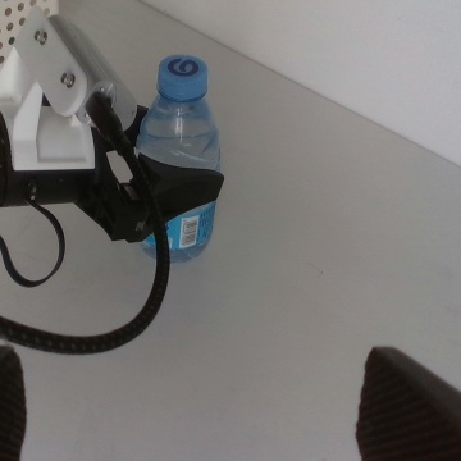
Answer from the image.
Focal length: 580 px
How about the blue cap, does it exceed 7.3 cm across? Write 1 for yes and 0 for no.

0

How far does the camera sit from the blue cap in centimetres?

37.1 cm

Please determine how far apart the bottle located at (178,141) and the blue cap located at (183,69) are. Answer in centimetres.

4.6 cm

